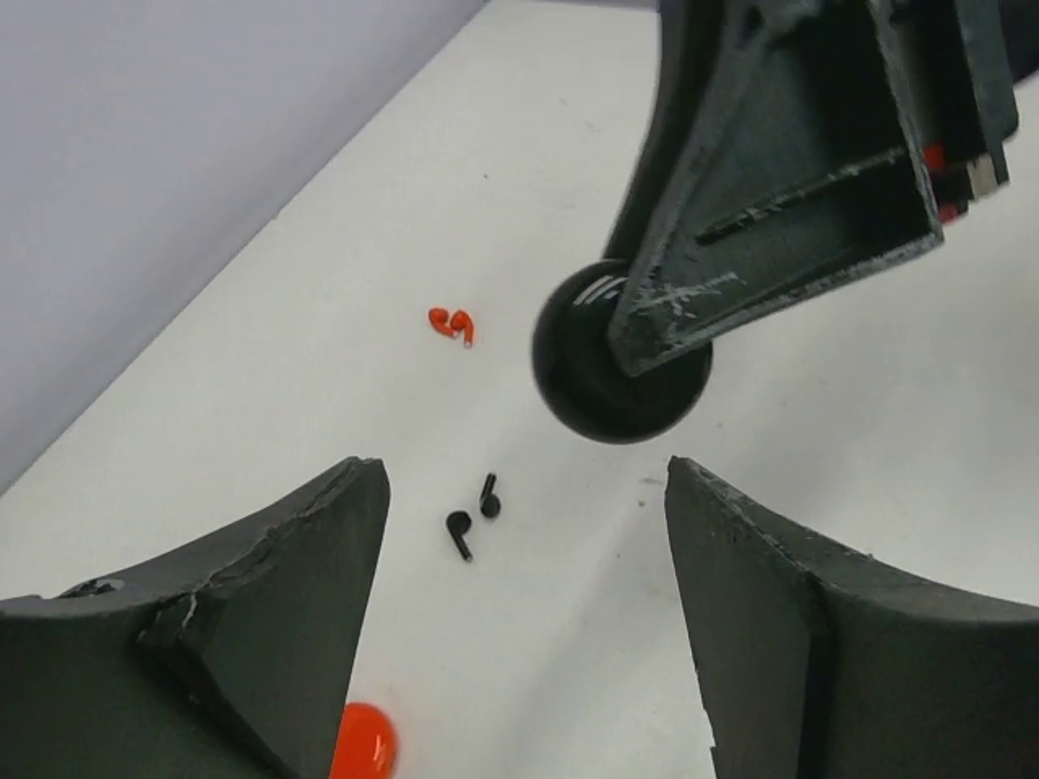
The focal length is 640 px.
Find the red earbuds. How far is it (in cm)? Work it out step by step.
Location: (452, 322)
Endpoints: (428, 312), (473, 331)
Size in the image = sqrt((473 - 428)^2 + (331 - 312)^2) = 49 px
Physical size: about 4.0 cm
Depth = focal length * physical size / size in the image = 640 * 4.0 / 49 = 52.2 cm
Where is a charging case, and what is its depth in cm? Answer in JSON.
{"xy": [588, 391], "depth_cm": 16.0}
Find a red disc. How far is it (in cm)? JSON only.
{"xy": [361, 745], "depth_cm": 34.0}
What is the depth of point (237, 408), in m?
0.513
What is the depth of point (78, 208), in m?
0.518
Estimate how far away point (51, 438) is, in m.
0.567
